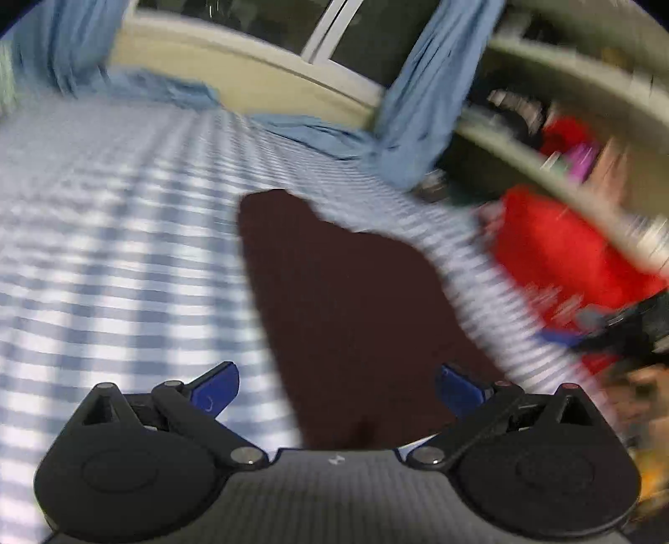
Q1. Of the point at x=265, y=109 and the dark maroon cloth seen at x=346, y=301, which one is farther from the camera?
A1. point at x=265, y=109

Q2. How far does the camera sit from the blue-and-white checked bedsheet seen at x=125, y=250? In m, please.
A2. 0.242

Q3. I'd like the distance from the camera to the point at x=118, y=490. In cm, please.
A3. 3.8

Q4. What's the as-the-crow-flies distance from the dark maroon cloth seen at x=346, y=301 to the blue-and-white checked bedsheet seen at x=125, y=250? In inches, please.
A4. 9.4

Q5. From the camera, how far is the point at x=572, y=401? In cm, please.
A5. 7.4

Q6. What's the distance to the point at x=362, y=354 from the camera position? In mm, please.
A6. 288

